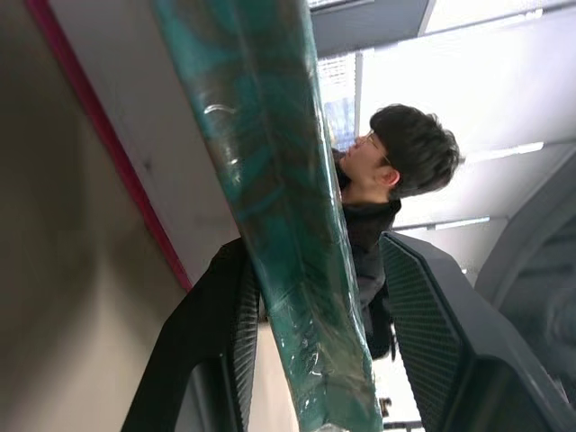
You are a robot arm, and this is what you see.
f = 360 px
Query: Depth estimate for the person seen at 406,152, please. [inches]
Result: 34.5 inches
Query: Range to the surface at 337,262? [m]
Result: 0.084 metres
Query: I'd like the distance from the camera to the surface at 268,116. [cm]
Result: 7.1 centimetres
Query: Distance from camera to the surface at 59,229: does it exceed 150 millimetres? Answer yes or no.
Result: no
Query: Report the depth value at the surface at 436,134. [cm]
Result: 87.5 centimetres
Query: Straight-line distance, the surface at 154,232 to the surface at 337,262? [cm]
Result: 5.7 centimetres
